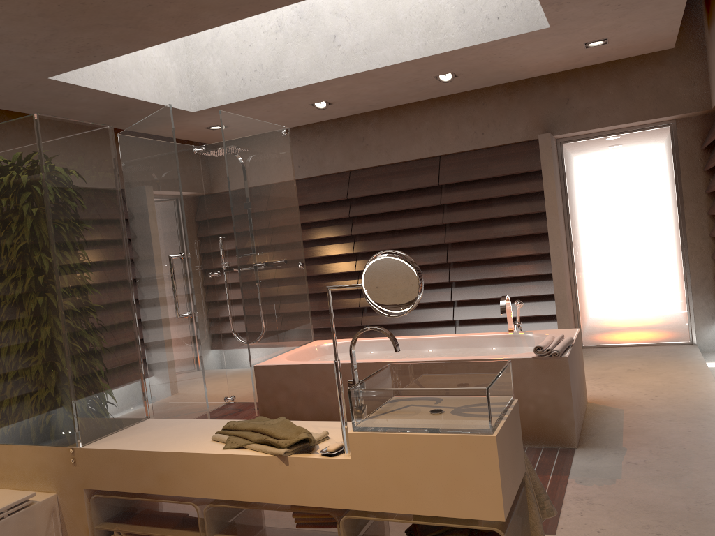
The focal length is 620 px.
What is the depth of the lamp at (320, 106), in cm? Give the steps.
Endpoints: (312, 104), (330, 104)
True span ≈ 16.2 cm
Span in the image = 330 − 312 = 18 px
Distance from the camera = focal length × true span ÷ span in the image = 620 × 16.2 ÷ 18 = 558.0 cm
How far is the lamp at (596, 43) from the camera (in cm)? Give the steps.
Endpoints: (584, 46), (607, 40)
True span ≈ 17.5 cm
Span in the image = √((607 − 584)² + (46 − 40)²) = 24 px
Distance from the camera = focal length × true span ÷ span in the image = 620 × 17.5 ÷ 24 = 452.1 cm
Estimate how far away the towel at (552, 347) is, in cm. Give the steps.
Endpoints: (533, 347), (573, 343)
True span ≈ 22.4 cm
Span in the image = √((573 − 533)² + (347 − 343)²) = 40 px
Distance from the camera = focal length × true span ÷ span in the image = 620 × 22.4 ÷ 40 = 347.2 cm
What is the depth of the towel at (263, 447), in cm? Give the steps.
Endpoints: (212, 440), (328, 437)
True span ≈ 38.7 cm
Span in the image = √((328 − 212)² + (440 − 437)²) = 116 px
Distance from the camera = focal length × true span ÷ span in the image = 620 × 38.7 ÷ 116 = 206.8 cm
